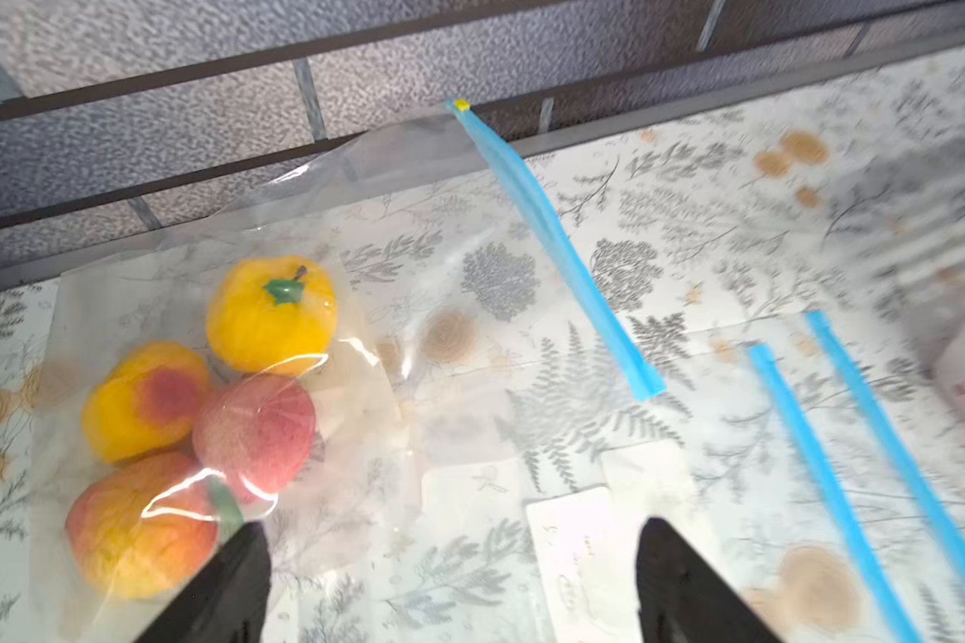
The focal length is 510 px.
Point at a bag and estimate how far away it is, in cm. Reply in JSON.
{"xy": [321, 350], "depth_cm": 29.9}
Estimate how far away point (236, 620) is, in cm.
8.1
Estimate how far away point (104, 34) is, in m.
0.291
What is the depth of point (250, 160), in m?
0.398
